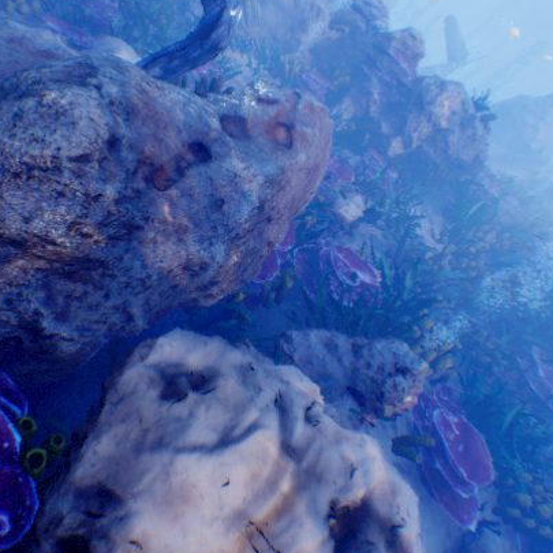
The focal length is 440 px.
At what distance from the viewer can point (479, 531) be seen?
7.29 m

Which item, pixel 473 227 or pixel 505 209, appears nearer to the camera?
pixel 473 227

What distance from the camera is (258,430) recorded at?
280cm

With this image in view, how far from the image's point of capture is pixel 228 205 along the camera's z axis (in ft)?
16.1

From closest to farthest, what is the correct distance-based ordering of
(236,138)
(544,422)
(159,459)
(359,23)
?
(159,459) → (236,138) → (544,422) → (359,23)

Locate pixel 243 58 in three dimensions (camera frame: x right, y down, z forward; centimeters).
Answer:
(-86, -569, 1066)

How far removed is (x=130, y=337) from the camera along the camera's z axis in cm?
528

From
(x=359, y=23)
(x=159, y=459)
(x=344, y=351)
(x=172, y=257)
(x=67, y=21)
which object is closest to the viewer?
(x=159, y=459)

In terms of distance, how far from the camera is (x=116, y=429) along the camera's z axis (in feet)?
8.47

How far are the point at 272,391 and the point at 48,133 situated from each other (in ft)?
8.46

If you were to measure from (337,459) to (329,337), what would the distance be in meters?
3.08

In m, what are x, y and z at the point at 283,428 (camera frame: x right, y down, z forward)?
(0.03, 0.93, 2.91)

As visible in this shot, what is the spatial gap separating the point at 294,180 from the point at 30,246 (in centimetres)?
366

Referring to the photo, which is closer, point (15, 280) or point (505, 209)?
point (15, 280)

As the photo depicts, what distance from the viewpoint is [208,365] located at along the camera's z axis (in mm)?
2918

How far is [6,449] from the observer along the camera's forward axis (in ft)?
9.37

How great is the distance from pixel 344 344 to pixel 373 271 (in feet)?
7.48

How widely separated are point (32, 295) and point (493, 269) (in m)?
10.4

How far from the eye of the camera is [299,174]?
20.1 ft

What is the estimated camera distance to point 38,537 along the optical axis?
100 inches

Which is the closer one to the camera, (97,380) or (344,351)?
(97,380)

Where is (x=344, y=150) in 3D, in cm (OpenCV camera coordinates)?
(162, -308, 1042)

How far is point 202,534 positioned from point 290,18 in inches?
468
